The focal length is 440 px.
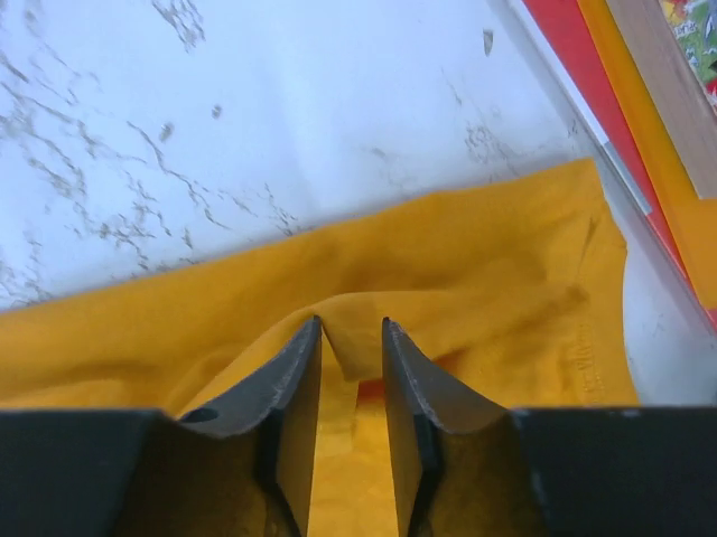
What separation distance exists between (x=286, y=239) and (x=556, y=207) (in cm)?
12.7

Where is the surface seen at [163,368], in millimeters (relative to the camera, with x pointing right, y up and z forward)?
(-94, -48, 211)

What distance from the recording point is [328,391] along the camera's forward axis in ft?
0.605

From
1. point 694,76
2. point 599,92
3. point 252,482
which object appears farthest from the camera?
point 599,92

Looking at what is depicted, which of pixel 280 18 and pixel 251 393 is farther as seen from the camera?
pixel 280 18

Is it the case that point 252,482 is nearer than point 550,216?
Yes

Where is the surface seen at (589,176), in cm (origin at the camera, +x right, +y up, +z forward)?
(11.0, 4.4, 20.6)

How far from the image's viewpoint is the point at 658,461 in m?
0.031

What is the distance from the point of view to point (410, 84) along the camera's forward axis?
8.74 inches

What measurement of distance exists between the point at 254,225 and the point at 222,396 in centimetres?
14.4

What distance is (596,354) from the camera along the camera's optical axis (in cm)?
22.8

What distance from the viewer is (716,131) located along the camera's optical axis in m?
0.193

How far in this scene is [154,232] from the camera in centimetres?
21.6

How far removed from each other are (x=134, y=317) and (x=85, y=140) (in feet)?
0.295

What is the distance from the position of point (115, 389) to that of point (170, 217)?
8.7 centimetres

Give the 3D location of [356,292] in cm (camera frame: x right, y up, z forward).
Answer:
(0.0, -1.1, 21.3)

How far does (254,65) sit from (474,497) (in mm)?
217

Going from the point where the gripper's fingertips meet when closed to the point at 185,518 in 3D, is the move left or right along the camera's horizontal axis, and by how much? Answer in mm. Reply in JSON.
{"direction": "left", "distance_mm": 17}

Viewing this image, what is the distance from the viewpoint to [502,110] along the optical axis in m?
0.226

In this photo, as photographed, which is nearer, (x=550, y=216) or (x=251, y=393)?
(x=251, y=393)

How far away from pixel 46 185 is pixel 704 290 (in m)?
0.331

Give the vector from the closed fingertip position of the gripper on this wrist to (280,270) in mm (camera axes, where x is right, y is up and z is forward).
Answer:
(-34, 20, 59)

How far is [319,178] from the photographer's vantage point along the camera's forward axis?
22.1 centimetres

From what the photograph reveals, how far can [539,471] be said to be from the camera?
0.037m

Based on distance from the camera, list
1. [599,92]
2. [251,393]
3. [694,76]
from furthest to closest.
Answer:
1. [599,92]
2. [694,76]
3. [251,393]

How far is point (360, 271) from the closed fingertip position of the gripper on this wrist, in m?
0.065

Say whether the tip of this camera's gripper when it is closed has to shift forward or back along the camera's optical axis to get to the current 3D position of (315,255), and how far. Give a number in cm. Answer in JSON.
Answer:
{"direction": "forward", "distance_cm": 5.9}
